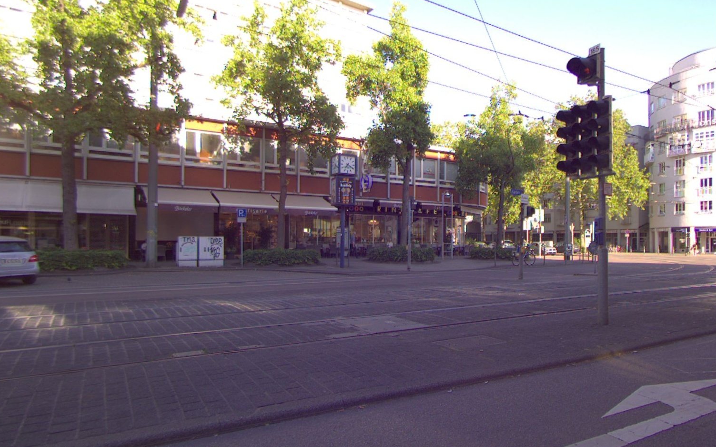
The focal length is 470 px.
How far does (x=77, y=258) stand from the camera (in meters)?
19.6

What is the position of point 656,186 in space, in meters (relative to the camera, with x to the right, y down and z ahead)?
(41.58, -5.02, 62.26)

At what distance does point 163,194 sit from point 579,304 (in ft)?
70.8

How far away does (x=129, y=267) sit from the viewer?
2063 centimetres

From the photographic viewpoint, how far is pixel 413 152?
3457 centimetres

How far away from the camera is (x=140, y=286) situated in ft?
47.3

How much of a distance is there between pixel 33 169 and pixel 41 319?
19.4 meters

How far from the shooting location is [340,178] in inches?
907

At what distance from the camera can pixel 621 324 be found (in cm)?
683

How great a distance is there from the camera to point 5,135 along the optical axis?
23309 millimetres

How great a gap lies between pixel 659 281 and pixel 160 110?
19.6 meters

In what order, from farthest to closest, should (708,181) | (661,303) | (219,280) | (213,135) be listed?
(708,181) > (213,135) > (219,280) > (661,303)

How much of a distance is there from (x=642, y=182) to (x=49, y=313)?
67.0m

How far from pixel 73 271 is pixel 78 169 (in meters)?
7.68

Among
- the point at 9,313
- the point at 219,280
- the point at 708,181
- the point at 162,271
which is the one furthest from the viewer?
the point at 708,181

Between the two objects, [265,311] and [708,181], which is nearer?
[265,311]

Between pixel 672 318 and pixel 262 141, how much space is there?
25.1 metres

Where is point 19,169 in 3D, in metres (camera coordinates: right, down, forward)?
(-15.83, -2.41, 23.47)

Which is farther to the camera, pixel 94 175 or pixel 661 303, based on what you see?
pixel 94 175

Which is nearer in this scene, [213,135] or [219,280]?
[219,280]

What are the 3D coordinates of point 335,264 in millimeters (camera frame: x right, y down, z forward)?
(-1089, 1941, 23284)

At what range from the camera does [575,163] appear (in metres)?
7.33

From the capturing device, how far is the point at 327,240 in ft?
111
